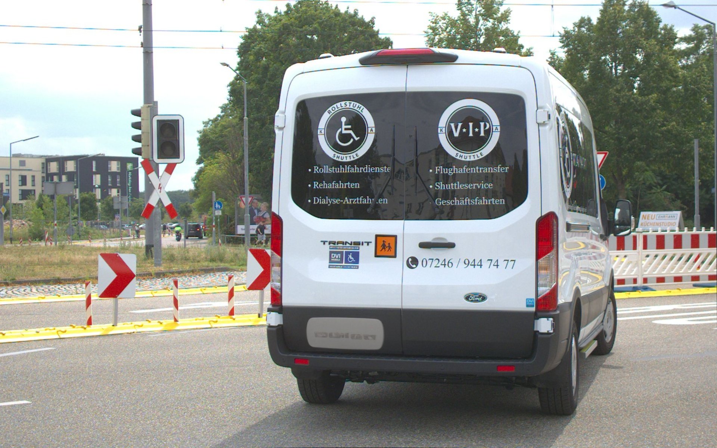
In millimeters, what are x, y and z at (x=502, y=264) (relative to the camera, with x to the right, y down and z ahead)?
(902, 275, 7893)

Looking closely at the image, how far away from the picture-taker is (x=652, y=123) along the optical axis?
2184 inches

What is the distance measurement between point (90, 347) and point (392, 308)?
5781 millimetres

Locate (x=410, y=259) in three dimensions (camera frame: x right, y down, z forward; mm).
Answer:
(345, 248, 8044)

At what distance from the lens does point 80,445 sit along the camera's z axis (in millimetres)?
7800

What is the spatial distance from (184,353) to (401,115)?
204 inches

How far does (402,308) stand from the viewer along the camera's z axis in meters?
8.02

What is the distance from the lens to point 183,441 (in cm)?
802

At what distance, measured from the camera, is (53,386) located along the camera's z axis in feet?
33.5

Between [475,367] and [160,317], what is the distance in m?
8.97

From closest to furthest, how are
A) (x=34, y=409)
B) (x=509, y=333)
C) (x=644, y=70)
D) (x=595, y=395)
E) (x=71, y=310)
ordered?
(x=509, y=333) < (x=34, y=409) < (x=595, y=395) < (x=71, y=310) < (x=644, y=70)

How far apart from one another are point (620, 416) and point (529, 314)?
1651mm

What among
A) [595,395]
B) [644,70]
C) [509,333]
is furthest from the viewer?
[644,70]

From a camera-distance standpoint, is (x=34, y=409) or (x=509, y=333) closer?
(x=509, y=333)

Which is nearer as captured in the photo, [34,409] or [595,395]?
[34,409]

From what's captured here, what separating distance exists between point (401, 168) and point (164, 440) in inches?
88.7

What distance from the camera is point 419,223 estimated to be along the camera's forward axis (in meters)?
8.05

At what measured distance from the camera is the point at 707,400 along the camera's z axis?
9.73 meters

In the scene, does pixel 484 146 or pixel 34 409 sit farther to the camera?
pixel 34 409

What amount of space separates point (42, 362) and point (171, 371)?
189 cm

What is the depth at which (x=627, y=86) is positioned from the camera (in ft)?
179

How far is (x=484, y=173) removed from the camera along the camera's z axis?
7.96m

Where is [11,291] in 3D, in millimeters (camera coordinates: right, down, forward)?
(-5291, 1092, 19616)
